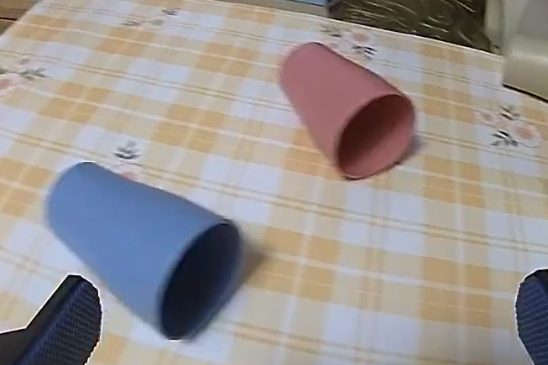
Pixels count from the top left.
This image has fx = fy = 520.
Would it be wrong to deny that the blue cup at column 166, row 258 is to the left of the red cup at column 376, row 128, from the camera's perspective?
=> Yes.
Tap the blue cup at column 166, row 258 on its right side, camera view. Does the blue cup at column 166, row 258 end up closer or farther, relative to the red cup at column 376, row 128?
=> Farther.
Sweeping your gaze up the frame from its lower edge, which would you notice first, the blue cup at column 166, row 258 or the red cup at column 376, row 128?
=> The blue cup.
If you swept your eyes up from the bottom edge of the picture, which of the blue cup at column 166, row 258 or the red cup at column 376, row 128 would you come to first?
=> The blue cup.
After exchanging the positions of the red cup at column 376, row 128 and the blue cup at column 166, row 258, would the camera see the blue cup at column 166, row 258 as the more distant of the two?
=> Yes.
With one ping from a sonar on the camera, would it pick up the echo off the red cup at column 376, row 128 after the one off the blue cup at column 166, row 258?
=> Yes.
